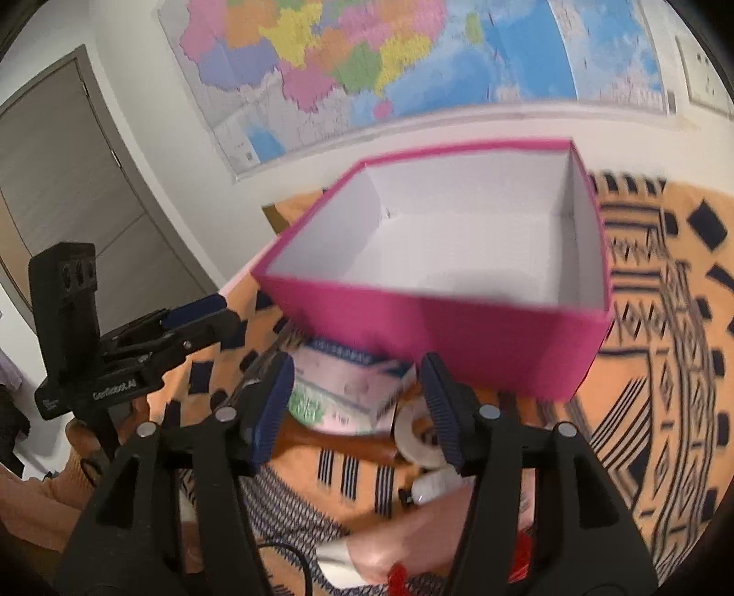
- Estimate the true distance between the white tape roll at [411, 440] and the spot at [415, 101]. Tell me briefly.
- ~39 cm
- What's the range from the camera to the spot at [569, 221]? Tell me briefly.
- Around 26 cm.
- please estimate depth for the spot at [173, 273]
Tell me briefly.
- Approximately 121 cm.
